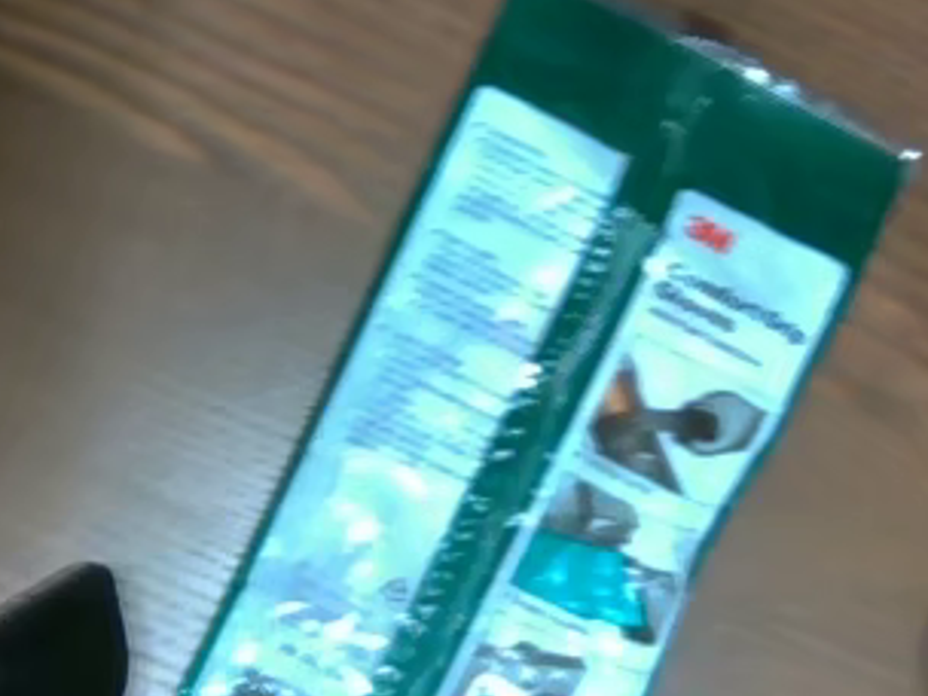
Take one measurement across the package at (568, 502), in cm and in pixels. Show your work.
Actual span: about 12.6 cm
Endpoints: (331, 390), (698, 564)
Span in the image = sqrt((698 - 331)^2 + (564 - 390)^2) = 406 px
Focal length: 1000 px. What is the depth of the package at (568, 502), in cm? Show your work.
Distance from the camera = focal length * actual span / span in the image = 1000 * 12.6 / 406 = 31.0 cm
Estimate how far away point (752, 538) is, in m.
0.325
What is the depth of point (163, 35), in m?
0.311
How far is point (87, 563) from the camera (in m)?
0.317
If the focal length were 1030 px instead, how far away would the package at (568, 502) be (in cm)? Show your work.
Distance from the camera = focal length * actual span / span in the image = 1030 * 12.6 / 406 = 32.0 cm
